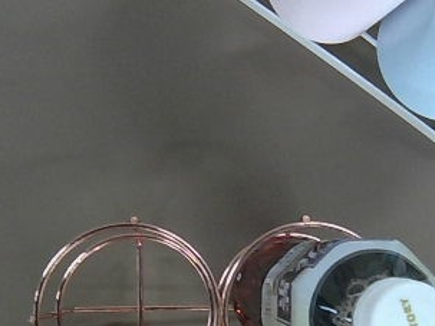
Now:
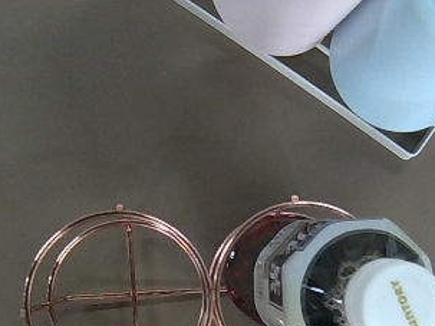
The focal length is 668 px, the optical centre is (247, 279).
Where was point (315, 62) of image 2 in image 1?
[360, 51]
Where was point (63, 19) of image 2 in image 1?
[109, 6]
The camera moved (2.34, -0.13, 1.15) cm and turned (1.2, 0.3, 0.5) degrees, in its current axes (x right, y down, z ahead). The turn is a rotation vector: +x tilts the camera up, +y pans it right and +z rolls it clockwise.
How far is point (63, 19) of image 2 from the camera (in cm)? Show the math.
Same point in image 1: (109, 6)
Lens distortion: small
Without the rotation = (109, 6) rotated by (-1.2, -0.3, -0.5) degrees = (104, 23)
Parallax in x = 104 − 63 = 41 px
Pixels from centre = 104 − 247 = -143 px
Depth = (focal length × move right − pixels from centre × move ahead) ÷ parallax = (668 × 2.34 − (-143) × 1.15) ÷ 41 = (1563.12 − (-164.45)) ÷ 41 = 1727.57 ÷ 41 = 42.1 cm
